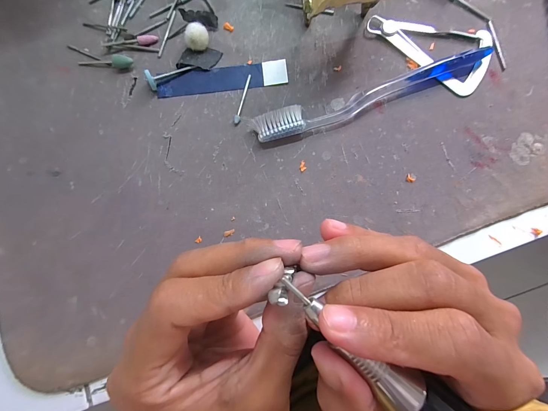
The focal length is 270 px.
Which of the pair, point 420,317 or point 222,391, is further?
point 222,391

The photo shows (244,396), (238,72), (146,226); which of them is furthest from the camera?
(238,72)

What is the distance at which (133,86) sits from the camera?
0.218 meters

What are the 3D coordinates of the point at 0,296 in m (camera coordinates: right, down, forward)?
(-0.183, 0.061, 0.183)

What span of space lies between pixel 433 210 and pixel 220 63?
0.650 feet

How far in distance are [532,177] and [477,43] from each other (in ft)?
0.378

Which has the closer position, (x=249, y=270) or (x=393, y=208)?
(x=249, y=270)

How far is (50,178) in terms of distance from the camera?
0.672ft

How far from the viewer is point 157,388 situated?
10.3 cm

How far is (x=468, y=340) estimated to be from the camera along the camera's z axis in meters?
0.084

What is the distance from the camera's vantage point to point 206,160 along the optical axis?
8.10 inches

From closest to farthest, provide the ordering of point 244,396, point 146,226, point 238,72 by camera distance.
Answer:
1. point 244,396
2. point 146,226
3. point 238,72

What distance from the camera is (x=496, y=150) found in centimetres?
20.4

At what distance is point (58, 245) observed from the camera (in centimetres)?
19.3

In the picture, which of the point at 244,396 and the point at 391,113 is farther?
the point at 391,113

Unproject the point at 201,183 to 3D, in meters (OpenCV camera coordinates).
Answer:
(-0.054, -0.016, 0.203)

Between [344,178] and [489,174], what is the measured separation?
107 millimetres

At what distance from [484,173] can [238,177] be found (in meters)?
0.181

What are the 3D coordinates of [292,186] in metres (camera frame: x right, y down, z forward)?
(0.013, -0.014, 0.201)

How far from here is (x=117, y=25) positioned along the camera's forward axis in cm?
22.6

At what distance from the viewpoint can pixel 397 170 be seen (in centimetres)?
20.2

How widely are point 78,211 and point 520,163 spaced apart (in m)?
0.328

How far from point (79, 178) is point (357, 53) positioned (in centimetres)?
23.8
